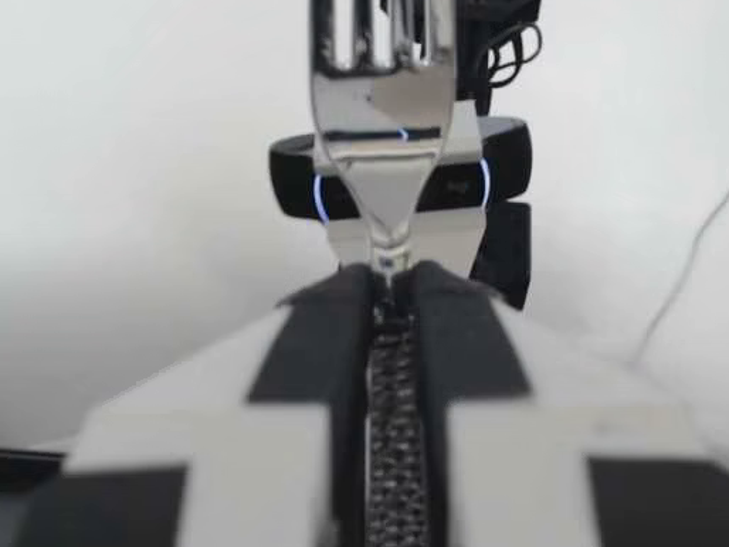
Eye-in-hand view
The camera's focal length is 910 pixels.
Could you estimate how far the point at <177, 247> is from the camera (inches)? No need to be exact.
33 in
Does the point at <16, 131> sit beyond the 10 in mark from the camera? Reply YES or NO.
YES
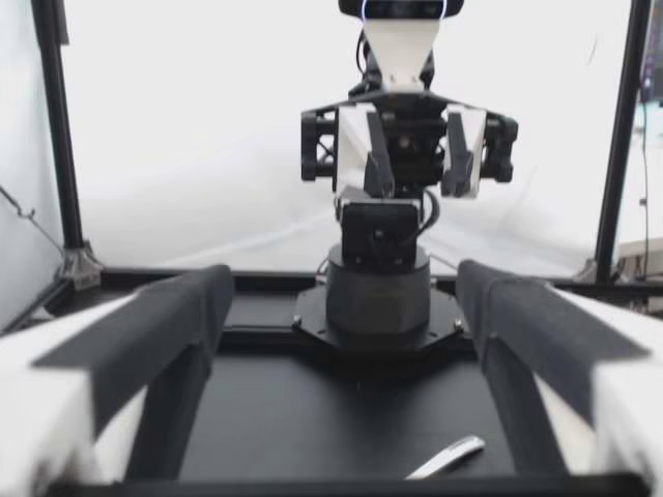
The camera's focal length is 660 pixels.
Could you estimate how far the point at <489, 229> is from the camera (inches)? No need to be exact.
40 in
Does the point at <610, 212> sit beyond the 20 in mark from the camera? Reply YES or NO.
YES
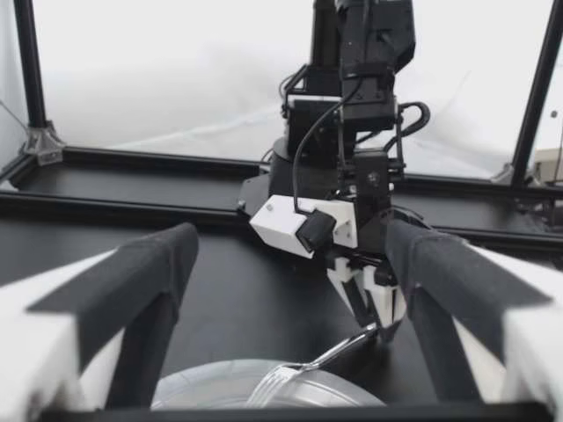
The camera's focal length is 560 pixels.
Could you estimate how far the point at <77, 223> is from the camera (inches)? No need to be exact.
28 in
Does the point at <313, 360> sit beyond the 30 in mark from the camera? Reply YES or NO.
NO
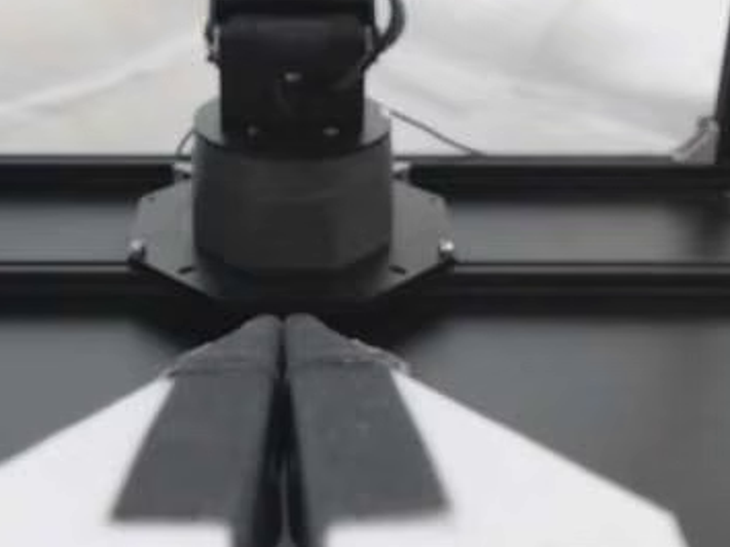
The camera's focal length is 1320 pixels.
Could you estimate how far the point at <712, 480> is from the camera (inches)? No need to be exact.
25 in
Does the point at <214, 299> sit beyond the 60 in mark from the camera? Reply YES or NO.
NO
